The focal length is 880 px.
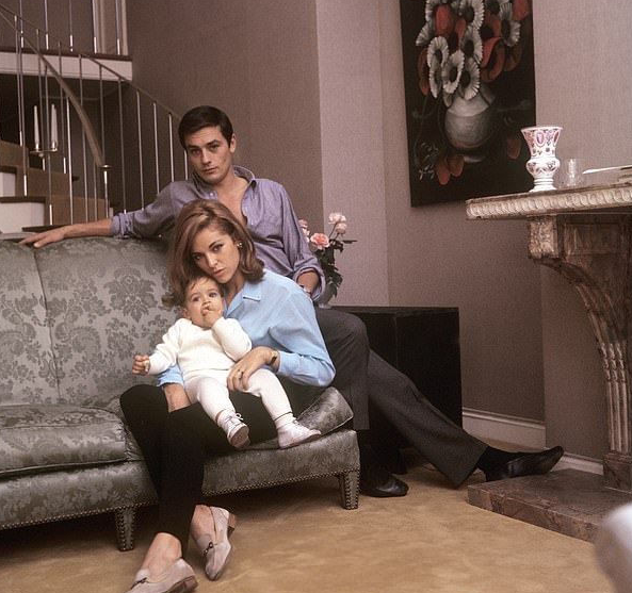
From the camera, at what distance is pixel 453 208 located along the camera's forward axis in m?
4.05

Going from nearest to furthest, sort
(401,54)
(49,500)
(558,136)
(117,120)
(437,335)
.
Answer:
(49,500)
(558,136)
(437,335)
(401,54)
(117,120)

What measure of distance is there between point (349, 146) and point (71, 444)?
8.00ft

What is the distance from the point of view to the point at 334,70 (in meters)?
4.33

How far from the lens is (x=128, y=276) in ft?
10.4

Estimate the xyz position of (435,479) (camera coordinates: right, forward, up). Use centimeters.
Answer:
(43, 320, -67)

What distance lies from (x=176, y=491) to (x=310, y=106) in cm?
262

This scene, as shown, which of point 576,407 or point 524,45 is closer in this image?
point 576,407

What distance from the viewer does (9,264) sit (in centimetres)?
306

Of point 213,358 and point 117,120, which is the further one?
point 117,120

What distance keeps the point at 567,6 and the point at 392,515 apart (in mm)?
1754

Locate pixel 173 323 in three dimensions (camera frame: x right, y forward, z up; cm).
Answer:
(-51, 316, -10)

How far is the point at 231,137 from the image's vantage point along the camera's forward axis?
10.4 feet

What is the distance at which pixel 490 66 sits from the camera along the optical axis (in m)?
3.76

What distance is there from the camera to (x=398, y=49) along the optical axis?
434 cm

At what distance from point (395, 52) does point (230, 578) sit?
2.94 m

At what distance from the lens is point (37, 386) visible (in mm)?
2934

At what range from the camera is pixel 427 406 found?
300 cm

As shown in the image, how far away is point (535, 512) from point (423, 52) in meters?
2.34

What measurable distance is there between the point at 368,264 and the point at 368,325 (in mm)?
969

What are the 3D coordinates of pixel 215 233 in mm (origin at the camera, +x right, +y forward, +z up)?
(-293, 2580, 184)

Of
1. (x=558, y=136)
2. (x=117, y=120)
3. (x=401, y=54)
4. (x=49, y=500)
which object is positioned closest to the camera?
(x=49, y=500)

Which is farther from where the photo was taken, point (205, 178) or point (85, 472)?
point (205, 178)
